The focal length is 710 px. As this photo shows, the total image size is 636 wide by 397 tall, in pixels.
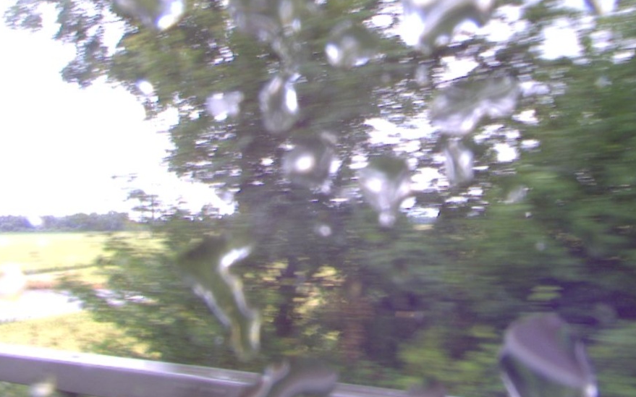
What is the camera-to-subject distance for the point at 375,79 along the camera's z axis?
554 cm

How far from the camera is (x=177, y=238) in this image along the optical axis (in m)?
5.34

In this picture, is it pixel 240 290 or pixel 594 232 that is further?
pixel 240 290

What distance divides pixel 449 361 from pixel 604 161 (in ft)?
6.55

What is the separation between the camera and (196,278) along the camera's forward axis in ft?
17.3

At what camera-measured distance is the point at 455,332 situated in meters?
4.70

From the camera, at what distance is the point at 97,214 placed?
5.55m

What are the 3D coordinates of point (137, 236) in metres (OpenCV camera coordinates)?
(-1.21, 0.26, 4.98)

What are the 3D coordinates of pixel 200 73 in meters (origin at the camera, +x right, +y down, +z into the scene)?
(-0.95, -0.99, 6.11)

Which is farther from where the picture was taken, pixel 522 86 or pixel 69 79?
pixel 69 79

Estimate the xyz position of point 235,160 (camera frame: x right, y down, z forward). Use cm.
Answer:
(-74, -33, 667)

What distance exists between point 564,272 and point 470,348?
0.87 metres

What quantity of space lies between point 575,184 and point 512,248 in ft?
4.63

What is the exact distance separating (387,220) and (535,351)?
4.10 ft

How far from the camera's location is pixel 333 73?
16.6 ft

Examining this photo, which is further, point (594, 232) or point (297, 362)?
point (297, 362)

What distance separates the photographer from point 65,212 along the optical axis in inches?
214

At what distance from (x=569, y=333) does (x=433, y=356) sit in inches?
36.7

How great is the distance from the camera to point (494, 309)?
457 centimetres

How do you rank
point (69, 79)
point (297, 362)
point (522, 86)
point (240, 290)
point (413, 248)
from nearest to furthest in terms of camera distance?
1. point (413, 248)
2. point (240, 290)
3. point (297, 362)
4. point (522, 86)
5. point (69, 79)

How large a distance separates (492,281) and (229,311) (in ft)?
6.55

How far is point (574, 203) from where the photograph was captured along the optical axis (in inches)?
183

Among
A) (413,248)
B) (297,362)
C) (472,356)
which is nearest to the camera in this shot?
(413,248)
